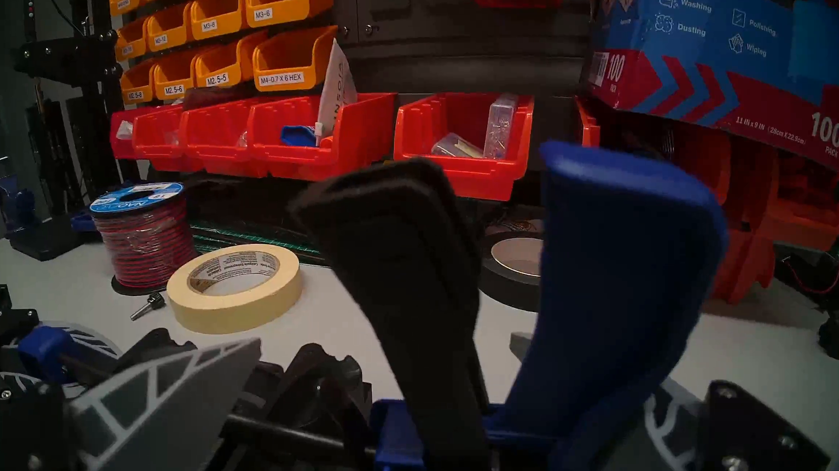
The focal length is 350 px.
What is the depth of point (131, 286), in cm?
32.5
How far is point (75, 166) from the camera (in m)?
0.556
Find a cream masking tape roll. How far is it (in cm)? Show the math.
Location: (219, 313)
Endpoints: (169, 303), (300, 274)
Apparent span = √((300 - 169)² + (303 - 274)²) = 134 px
Actual span ≈ 10.6 cm
Distance from the camera = focal length · actual span / apparent span = 350 · 10.6 / 134 = 27.7 cm
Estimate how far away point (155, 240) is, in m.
0.319
